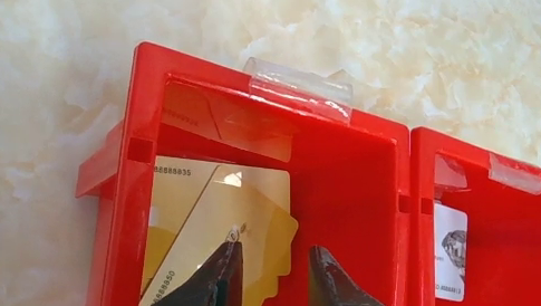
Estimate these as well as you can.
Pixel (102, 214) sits 19 cm from the camera.
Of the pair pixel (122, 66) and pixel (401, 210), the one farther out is pixel (122, 66).
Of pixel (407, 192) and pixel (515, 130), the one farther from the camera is pixel (515, 130).
